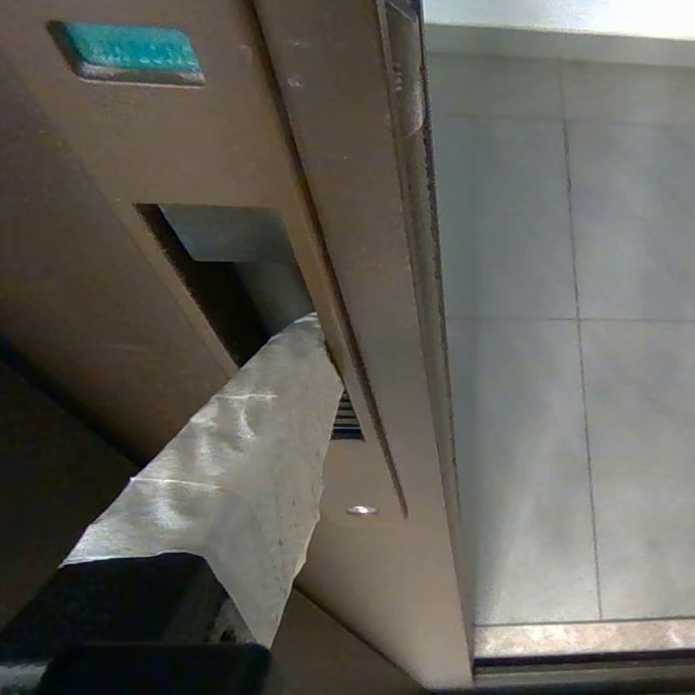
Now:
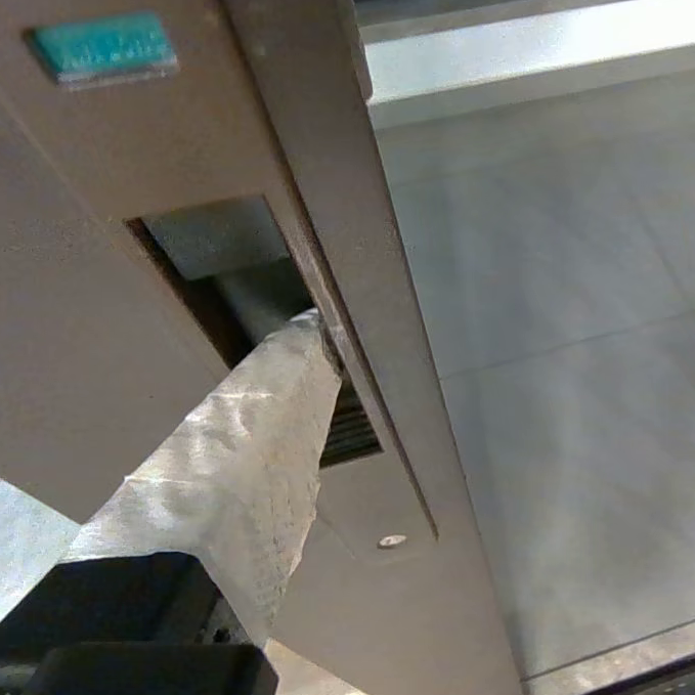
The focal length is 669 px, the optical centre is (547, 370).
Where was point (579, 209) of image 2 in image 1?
out of view
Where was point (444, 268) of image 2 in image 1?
[615, 215]
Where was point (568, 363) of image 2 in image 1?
out of view
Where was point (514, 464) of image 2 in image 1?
[647, 420]
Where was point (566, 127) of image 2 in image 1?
out of view
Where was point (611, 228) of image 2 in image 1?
out of view
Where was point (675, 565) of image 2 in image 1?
out of view
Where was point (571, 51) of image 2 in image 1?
out of view
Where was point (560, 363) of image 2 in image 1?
out of view
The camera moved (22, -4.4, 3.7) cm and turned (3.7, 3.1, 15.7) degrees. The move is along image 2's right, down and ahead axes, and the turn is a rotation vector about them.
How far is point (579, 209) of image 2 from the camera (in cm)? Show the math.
Match in image 1: out of view, so can't triangulate
Estimated depth ≈ 163.0 cm
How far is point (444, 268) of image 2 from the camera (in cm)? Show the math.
Match in image 1: (615, 215)
Lens distortion: small
With the camera's turn undone = (615, 215) rotated by (-3.7, -3.1, -15.7) degrees = (540, 252)
Disparity in x = 540 - 444 = 96 px
Pixels from centre = 540 - 547 = -7 px
Depth = (focal length * move right - pixels from centre * move ahead) / disparity = (669 * 22 - (-7) * 3.7) / 96 = (14718 - (-25.9)) / 96 = 14743.9 / 96 = 153.6 cm
